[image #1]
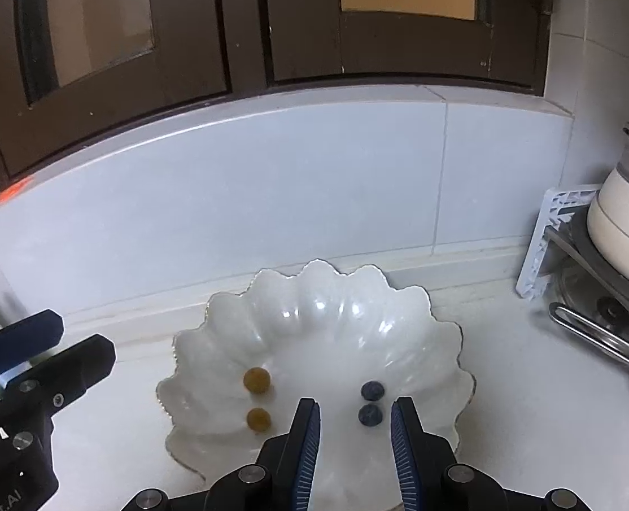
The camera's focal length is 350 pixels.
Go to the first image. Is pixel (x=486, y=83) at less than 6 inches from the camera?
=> no
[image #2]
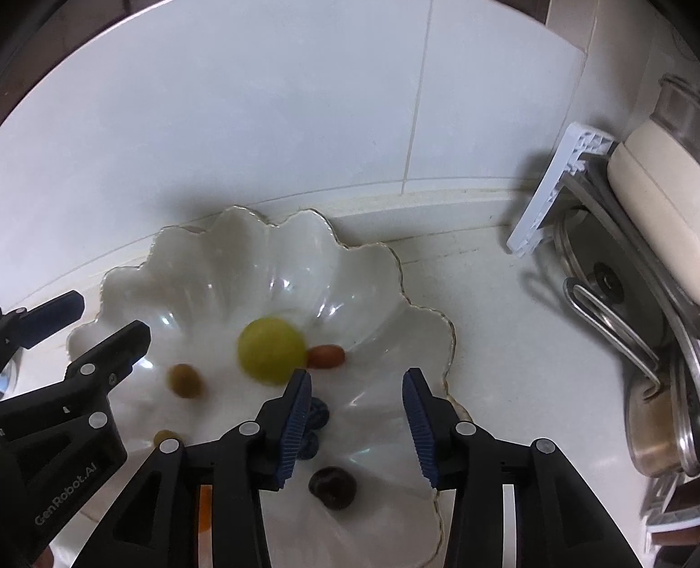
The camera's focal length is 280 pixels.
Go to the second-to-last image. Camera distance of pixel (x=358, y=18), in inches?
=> Depth: 12.6 inches.
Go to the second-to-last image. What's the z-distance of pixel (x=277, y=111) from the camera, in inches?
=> The depth is 12.3 inches.
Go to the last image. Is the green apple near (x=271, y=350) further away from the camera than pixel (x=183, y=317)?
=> no
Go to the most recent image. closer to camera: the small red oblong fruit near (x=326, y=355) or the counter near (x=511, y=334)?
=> It looks like the small red oblong fruit is nearer.
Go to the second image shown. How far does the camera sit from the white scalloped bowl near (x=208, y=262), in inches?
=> Somewhere near 8.2 inches.
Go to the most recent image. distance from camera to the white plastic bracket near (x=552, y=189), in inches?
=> Maybe 7.2 inches.
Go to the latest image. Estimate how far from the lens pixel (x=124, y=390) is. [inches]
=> I'd estimate 6.4 inches.
